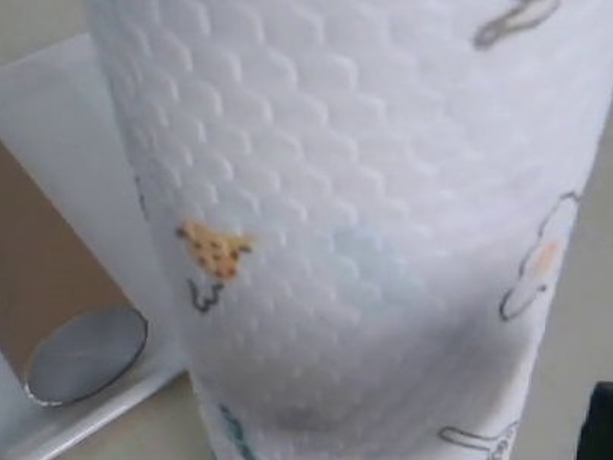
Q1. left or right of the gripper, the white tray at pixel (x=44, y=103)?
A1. left

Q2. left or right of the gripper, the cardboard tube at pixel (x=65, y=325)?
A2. left

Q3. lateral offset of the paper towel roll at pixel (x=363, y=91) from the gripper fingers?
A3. right 0.009m

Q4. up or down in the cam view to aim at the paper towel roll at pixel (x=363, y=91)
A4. up

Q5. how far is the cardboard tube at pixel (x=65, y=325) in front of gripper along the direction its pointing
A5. 0.145m

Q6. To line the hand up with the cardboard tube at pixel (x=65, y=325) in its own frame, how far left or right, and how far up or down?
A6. left 0.080m, down 0.055m

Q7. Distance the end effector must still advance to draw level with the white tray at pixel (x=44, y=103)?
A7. 0.352m

